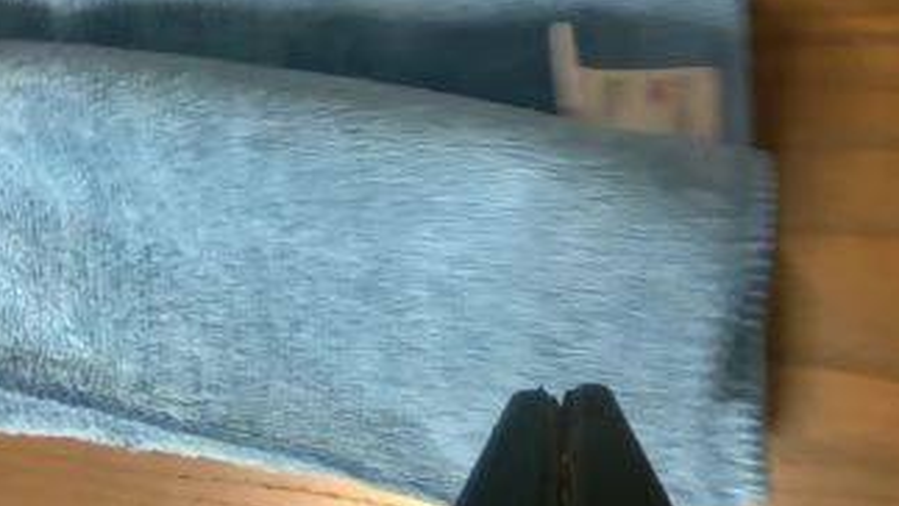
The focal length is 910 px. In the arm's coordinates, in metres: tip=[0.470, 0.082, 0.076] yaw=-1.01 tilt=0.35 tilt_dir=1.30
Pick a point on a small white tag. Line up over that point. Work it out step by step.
Small white tag: pixel (663, 101)
Going straight down, the gripper lands at: (633, 271)
Gap right in the picture ≈ 0.002 m
Gap up in the picture ≈ 0.026 m
Picture right, in the arm's axes = (cos(yaw), sin(yaw)) = (cos(-1.01), sin(-1.01)) = (0.532, -0.847)
Picture up, in the arm's axes = (-sin(yaw), cos(yaw)) = (0.847, 0.532)
Move = gap right × picture right + gap up × picture up = 0.002 × (0.532, -0.847) + 0.026 × (0.847, 0.532) = (0.023, 0.012) m
New position = tip + move = (0.470, 0.082) + (0.023, 0.012) = (0.493, 0.094) m
Distance to move = √(0.023² + 0.012²) = 0.026 m
Lined up before moving (within 0.02 m)? 0.026 ≥ 0.02, so no
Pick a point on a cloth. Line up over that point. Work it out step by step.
Cloth: pixel (157, 196)
Going straight down, the gripper lands at: (633, 271)
Gap right in the picture ≈ -0.098 m
Gap up in the picture ≈ 0.005 m
Picture right, in the arm's axes = (cos(yaw), sin(yaw)) = (cos(-1.01), sin(-1.01)) = (0.532, -0.847)
Picture up, in the arm's axes = (-sin(yaw), cos(yaw)) = (0.847, 0.532)
Move = gap right × picture right + gap up × picture up = -0.098 × (0.532, -0.847) + 0.005 × (0.847, 0.532) = (-0.048, 0.086) m
New position = tip + move = (0.470, 0.082) + (-0.048, 0.086) = (0.422, 0.168) m
Distance to move = √((-0.048)² + 0.086²) = 0.098 m
Lined up before moving (within 0.02 m)? 0.098 ≥ 0.02, so no
